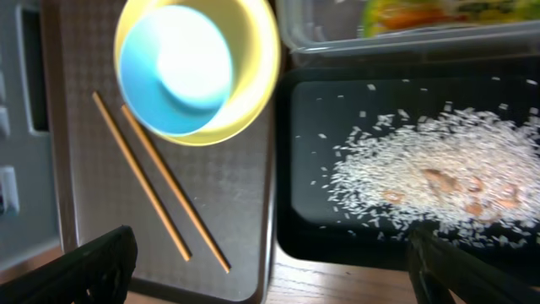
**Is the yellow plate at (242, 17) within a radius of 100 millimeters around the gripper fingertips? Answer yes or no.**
no

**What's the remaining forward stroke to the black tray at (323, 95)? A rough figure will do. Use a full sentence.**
Only counting the approach direction, the black tray at (323, 95) is forward of the fingertip plane by 0.20 meters.

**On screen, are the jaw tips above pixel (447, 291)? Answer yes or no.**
Yes.

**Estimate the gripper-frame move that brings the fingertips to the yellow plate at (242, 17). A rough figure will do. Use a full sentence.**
The fingertips will meet the yellow plate at (242, 17) after a gripper-frame move of 0.03 meters to the left, 0.08 meters up and 0.24 meters forward.

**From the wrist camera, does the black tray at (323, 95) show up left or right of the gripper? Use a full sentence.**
With respect to the fingers, the black tray at (323, 95) is located on the right.

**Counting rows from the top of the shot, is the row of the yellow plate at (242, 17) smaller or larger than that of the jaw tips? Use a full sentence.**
The row number is smaller for the yellow plate at (242, 17).

